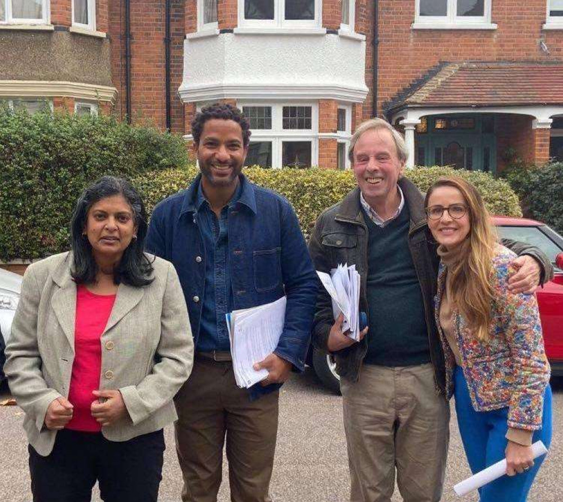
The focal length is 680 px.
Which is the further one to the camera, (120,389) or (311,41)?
(311,41)

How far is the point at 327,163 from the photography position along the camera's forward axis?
12.8 metres

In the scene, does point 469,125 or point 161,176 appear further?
point 469,125

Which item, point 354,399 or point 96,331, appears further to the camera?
point 354,399

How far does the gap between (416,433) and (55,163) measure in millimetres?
7214

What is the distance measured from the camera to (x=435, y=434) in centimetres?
284

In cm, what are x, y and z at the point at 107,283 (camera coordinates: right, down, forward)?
(-67, 12, 260)

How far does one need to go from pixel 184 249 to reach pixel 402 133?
11813 millimetres

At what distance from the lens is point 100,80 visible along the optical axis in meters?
13.2

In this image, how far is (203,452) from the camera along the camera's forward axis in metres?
2.94

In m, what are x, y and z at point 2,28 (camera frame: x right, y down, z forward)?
(-5.07, -4.05, 12.35)

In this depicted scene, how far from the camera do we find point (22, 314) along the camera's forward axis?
8.25 ft

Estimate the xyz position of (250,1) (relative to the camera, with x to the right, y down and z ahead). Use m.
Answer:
(-0.58, -4.70, 12.82)

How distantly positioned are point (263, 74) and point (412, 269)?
1052 cm

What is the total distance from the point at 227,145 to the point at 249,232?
1.25ft

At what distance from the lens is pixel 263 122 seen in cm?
1306

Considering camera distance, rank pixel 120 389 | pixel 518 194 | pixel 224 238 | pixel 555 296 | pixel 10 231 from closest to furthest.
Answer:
pixel 120 389, pixel 224 238, pixel 555 296, pixel 10 231, pixel 518 194

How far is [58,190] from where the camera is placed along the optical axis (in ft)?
28.9

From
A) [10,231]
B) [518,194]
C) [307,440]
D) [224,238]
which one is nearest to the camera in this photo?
[224,238]

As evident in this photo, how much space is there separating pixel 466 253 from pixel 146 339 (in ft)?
4.08

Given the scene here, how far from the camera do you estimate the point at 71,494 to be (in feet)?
8.13

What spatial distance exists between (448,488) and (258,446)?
1.70 m

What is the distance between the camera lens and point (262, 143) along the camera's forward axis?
512 inches
